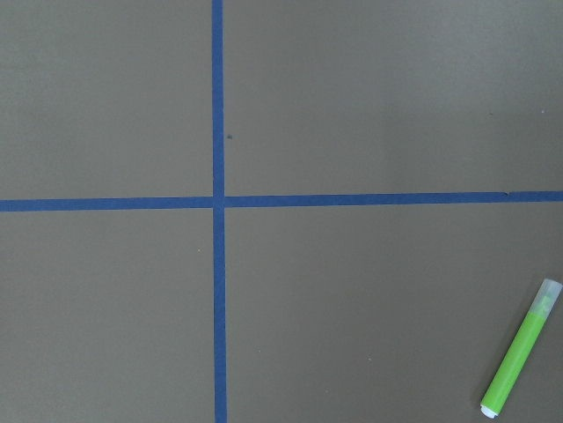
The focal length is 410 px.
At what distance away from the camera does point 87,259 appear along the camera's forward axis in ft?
1.161

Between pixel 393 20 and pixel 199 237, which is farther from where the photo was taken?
pixel 393 20

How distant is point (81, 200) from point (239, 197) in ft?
0.453

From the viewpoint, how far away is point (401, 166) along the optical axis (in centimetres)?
37.9

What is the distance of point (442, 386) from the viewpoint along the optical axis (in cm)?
36.4

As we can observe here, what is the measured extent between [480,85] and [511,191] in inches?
4.14

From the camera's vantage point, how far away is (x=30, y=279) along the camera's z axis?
0.349 m

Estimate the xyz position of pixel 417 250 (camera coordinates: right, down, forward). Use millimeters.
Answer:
(124, 34, 373)

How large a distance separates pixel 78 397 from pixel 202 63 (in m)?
0.311

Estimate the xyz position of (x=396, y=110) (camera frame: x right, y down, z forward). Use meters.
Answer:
(0.108, -0.097, 0.384)

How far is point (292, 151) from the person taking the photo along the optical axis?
0.374 meters

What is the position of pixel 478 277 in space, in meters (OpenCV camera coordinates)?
(0.180, 0.058, 0.375)

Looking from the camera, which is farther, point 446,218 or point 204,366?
point 446,218

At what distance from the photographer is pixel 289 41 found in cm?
38.3

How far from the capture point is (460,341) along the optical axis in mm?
368

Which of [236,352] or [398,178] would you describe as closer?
[236,352]

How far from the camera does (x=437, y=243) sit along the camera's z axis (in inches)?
14.77

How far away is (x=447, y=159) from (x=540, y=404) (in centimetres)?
23.8

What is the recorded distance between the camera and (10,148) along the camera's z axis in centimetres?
35.8

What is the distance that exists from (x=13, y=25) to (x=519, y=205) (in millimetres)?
495

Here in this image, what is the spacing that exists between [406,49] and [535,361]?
1.027 feet
